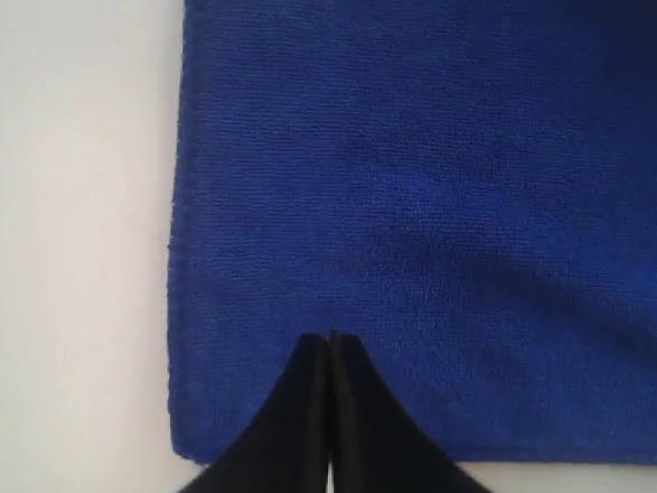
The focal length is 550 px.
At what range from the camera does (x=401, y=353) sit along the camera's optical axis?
0.565ft

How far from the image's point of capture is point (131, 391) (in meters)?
0.169

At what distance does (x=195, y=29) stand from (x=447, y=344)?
12.4cm

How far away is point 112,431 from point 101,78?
0.350 feet

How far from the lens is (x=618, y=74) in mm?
177

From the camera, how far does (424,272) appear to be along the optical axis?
172mm

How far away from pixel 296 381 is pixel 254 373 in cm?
7.8

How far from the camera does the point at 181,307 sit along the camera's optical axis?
166 millimetres

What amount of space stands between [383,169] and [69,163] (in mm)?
95

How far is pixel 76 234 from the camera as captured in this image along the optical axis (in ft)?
0.545

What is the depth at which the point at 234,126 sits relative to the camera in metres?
0.167

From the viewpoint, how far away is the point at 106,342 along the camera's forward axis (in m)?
0.168

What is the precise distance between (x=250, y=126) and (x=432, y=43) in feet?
0.206

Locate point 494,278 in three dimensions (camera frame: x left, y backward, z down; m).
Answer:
(-0.051, -0.173, 0.010)

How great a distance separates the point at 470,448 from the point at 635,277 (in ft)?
0.244

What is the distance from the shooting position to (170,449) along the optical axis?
6.70 inches

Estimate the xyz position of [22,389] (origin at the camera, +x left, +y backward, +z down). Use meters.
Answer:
(0.091, -0.166, 0.042)

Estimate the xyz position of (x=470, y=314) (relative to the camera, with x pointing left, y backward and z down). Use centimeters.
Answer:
(-4.4, -17.4, 2.1)
